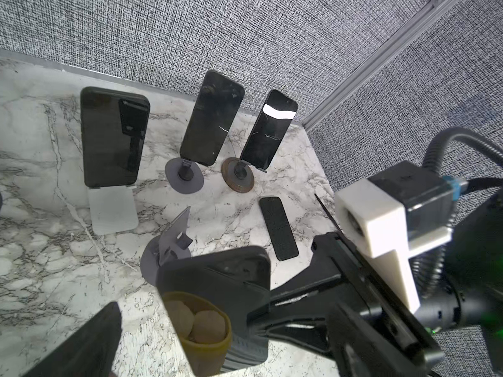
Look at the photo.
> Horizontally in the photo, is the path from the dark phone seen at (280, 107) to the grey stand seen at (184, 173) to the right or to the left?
Left
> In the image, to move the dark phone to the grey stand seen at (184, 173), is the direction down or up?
Down
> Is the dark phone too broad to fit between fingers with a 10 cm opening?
No
